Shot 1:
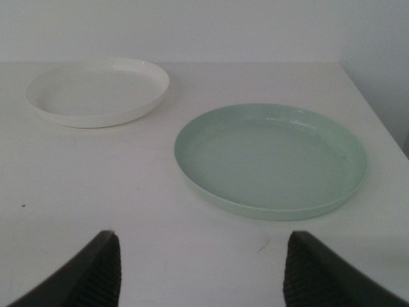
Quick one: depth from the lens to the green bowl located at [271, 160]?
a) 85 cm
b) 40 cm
b)
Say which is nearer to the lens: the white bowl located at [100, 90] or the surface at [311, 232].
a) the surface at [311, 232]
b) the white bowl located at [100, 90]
a)
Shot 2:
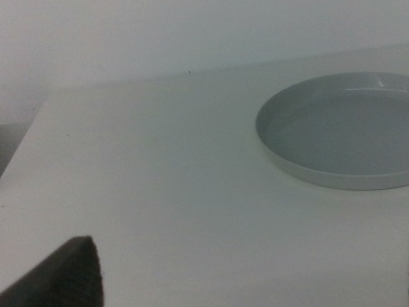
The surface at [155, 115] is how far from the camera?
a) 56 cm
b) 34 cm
a)
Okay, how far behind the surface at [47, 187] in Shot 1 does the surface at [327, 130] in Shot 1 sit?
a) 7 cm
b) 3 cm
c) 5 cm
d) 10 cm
a)
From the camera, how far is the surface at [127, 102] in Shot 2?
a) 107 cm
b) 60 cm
b)
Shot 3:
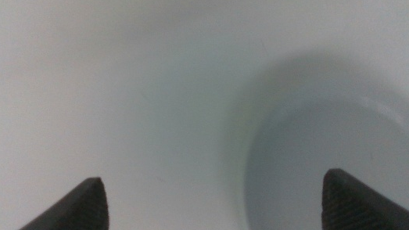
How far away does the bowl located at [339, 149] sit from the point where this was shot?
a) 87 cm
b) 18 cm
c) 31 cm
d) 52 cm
c)
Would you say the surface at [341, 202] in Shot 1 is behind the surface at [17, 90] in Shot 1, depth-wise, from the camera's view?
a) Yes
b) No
b)
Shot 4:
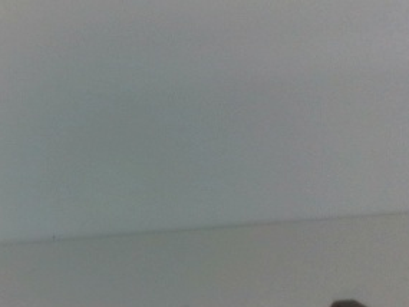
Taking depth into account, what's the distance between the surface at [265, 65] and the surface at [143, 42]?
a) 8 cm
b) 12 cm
b)
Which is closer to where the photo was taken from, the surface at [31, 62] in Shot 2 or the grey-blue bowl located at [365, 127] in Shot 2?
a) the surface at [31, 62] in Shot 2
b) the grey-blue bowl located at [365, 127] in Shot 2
b)
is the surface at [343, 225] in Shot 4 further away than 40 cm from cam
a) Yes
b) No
a)
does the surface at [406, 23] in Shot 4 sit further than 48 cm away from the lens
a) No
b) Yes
b)
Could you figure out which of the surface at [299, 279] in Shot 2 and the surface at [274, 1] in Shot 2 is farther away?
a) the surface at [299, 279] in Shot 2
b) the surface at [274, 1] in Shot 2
b)
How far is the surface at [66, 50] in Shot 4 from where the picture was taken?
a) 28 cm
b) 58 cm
b)
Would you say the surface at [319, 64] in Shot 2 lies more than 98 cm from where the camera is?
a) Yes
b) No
b)
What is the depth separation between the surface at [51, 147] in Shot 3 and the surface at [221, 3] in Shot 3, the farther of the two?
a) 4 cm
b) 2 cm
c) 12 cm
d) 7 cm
d)
